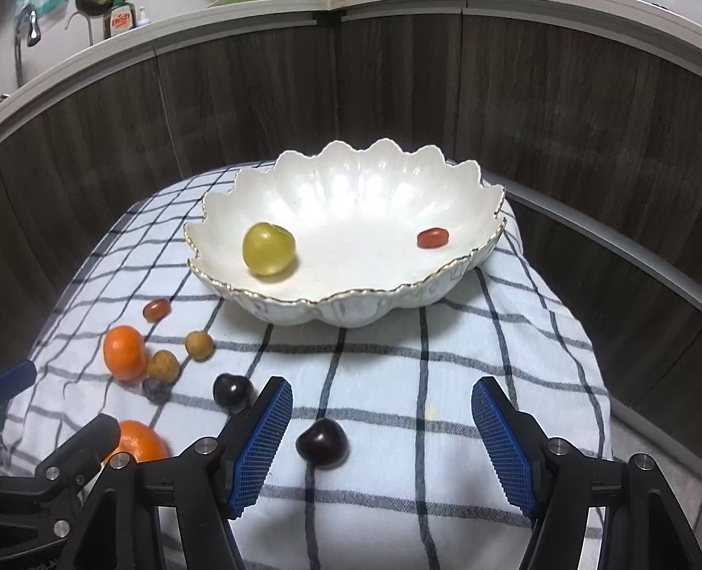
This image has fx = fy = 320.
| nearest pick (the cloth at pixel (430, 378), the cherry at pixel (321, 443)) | The cherry |
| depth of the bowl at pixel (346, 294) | 17 cm |
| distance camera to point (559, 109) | 38 cm |
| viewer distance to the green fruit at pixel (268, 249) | 28 cm |
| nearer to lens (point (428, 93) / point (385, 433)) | Point (385, 433) |
